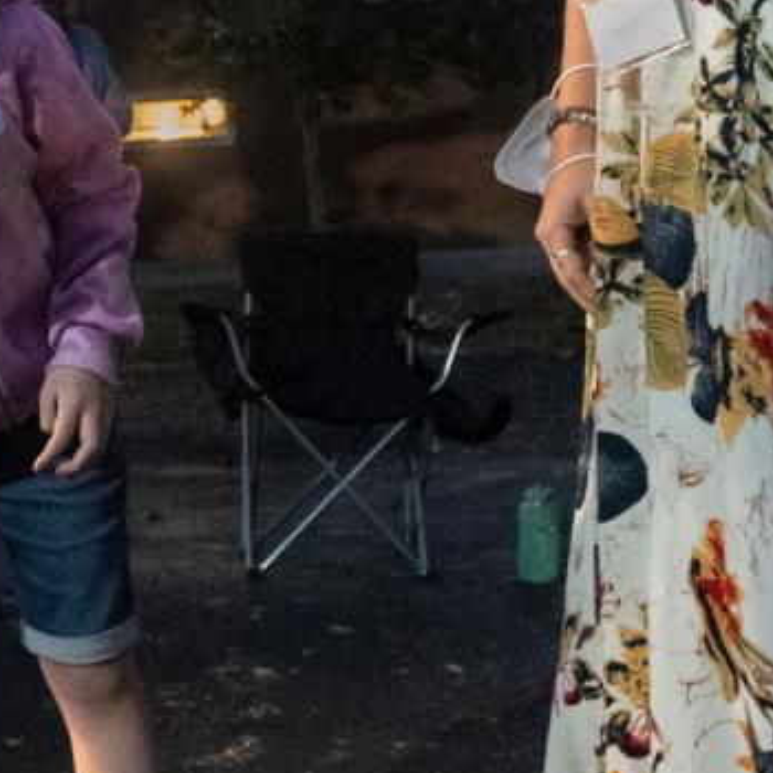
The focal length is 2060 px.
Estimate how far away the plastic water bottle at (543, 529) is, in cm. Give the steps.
Edges: (539, 484), (539, 587)
Physical size ≈ 28.2 cm
Size in the image = 587 - 484 = 103 px
Depth = focal length · physical size / size in the image = 2060 · 28.2 / 103 = 564.0 cm
